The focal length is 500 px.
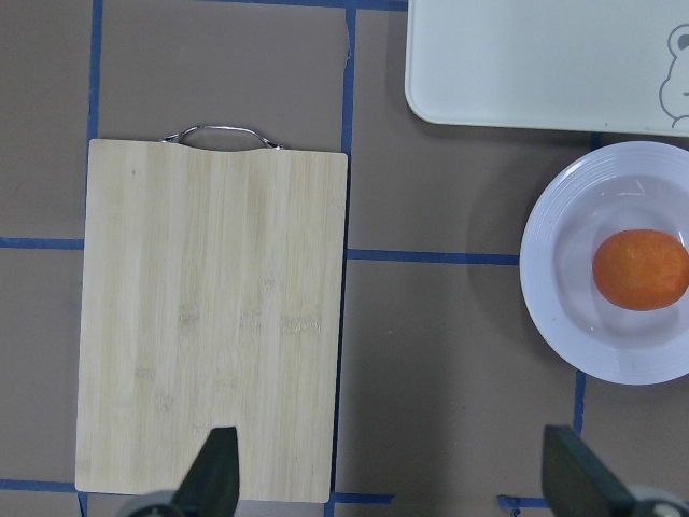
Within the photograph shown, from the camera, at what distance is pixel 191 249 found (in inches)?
18.10

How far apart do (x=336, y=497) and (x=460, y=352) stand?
7.33 inches

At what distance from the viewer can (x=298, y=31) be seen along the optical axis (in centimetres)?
47.2

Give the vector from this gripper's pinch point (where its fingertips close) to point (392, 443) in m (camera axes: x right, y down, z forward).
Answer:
(0.030, 0.123, 0.327)

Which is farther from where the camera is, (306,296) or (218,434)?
(306,296)

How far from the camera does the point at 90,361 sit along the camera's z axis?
1.542 feet

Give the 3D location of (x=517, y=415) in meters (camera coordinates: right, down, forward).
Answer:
(0.165, 0.155, 0.489)

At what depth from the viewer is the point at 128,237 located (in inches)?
18.19

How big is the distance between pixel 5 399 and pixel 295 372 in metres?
0.280

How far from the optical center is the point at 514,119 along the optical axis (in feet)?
1.564

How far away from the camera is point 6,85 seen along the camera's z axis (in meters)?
0.465

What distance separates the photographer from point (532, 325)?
48.7 cm

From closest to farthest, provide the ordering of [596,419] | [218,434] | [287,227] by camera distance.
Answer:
[218,434], [287,227], [596,419]

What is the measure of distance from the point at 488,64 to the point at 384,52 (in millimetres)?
99

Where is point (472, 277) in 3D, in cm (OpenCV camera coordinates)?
(11.9, 1.9, 48.3)

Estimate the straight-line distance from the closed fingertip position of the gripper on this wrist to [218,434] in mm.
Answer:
53

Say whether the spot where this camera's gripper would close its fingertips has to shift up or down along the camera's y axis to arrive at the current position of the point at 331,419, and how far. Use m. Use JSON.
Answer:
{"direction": "down", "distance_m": 0.097}

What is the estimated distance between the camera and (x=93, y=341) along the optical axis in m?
0.469

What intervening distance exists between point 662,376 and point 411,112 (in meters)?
0.340

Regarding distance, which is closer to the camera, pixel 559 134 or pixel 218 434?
pixel 218 434

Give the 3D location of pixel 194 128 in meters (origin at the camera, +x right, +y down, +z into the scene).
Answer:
(-0.146, -0.121, 0.469)

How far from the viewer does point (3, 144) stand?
46.7 cm

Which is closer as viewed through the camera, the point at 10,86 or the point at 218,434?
the point at 218,434

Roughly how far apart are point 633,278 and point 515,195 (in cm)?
12.7

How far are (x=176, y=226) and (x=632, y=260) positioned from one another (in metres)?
0.402

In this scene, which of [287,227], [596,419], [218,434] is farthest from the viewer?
[596,419]

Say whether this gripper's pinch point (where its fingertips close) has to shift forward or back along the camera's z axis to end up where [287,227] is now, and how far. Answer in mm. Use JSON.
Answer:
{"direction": "forward", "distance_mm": 301}
